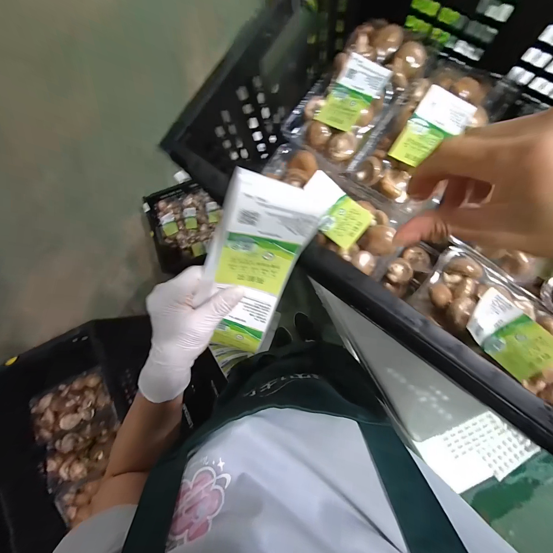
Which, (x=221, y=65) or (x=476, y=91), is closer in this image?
(x=221, y=65)

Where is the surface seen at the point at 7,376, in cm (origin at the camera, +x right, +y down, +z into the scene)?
(-54.1, 20.1, 50.8)

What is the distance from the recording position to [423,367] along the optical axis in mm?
395

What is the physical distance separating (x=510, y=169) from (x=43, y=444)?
1.02 metres

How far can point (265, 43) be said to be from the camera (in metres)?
0.26

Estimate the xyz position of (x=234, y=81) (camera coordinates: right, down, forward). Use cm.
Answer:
(-4.5, -20.8, 27.0)

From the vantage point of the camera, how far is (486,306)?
11.83 inches

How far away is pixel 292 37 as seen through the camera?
0.960ft

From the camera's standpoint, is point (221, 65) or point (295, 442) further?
point (221, 65)

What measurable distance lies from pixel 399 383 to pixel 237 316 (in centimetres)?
31.1

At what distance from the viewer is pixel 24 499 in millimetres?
605

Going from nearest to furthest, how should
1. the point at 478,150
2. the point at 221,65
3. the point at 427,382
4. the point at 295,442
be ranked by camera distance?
the point at 478,150, the point at 295,442, the point at 221,65, the point at 427,382

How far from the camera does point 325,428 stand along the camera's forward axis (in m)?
0.23

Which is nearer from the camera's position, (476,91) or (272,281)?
(272,281)

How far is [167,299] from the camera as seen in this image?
0.22 meters

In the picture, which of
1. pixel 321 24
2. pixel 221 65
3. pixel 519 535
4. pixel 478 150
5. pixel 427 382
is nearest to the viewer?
pixel 478 150

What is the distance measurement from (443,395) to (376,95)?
44.9 cm

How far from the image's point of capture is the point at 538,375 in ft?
0.97

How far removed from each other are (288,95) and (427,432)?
0.54m

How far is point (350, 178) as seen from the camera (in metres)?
0.37

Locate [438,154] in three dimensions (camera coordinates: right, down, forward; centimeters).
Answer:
(9.3, -7.0, 14.5)

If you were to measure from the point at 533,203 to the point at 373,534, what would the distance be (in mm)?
218

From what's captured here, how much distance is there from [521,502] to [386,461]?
5.261 ft
